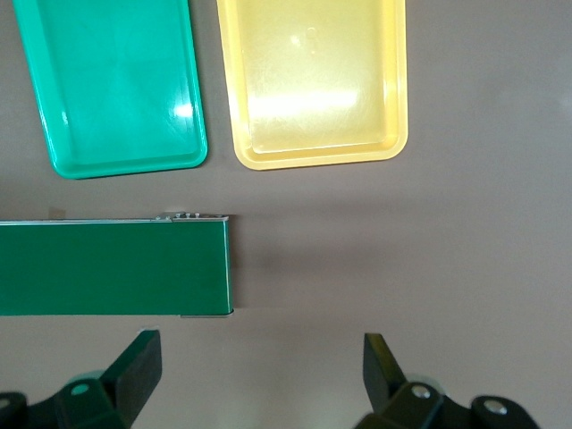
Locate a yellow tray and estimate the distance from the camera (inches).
(312,157), 21 inches
